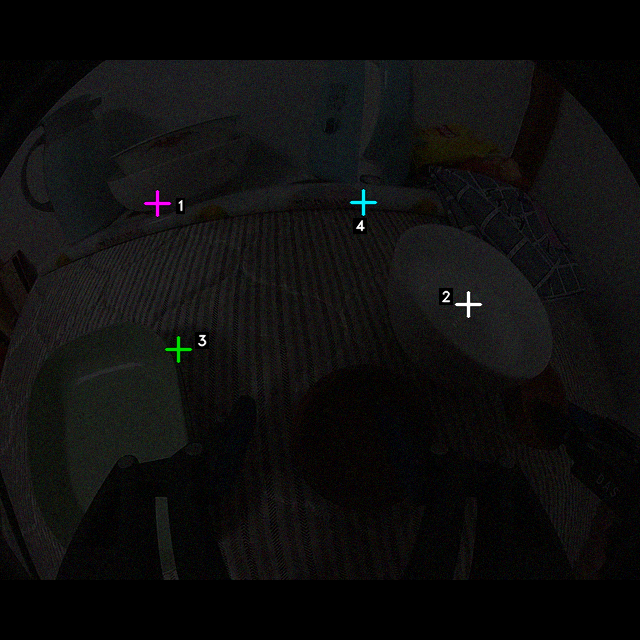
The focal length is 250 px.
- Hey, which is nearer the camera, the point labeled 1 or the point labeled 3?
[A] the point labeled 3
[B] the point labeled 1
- [A] the point labeled 3
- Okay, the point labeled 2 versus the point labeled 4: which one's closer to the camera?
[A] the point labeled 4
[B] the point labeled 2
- [B] the point labeled 2
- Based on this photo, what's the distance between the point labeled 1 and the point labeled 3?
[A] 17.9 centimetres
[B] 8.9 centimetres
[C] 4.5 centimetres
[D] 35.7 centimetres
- [A] 17.9 centimetres
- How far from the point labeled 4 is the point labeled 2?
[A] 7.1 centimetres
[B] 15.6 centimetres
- [B] 15.6 centimetres
